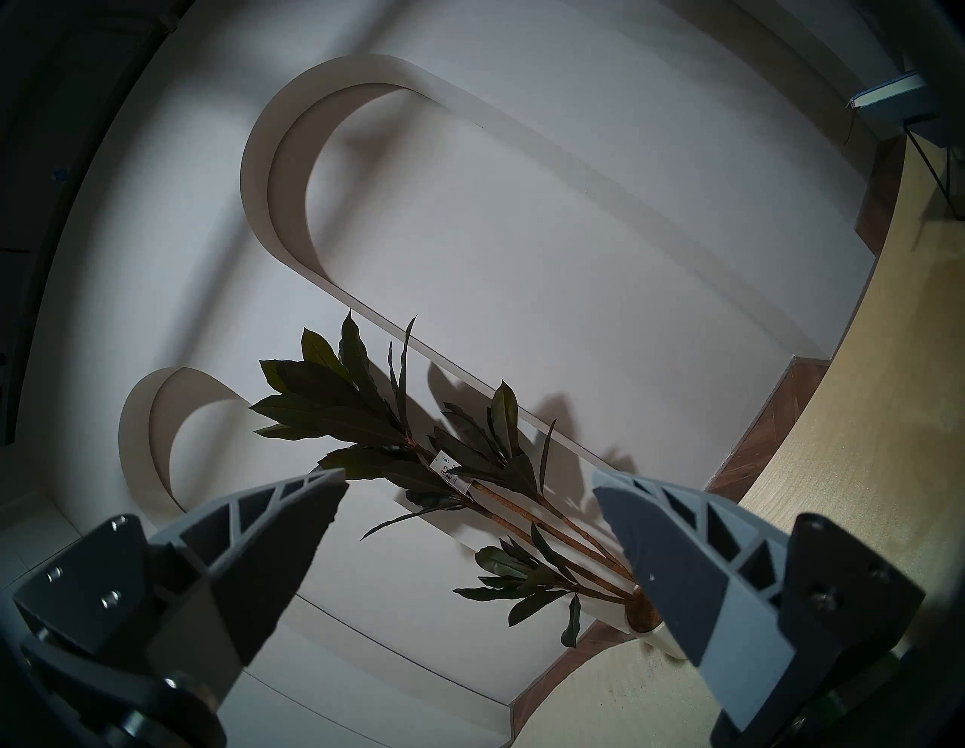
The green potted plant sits 1.067 m from the camera.
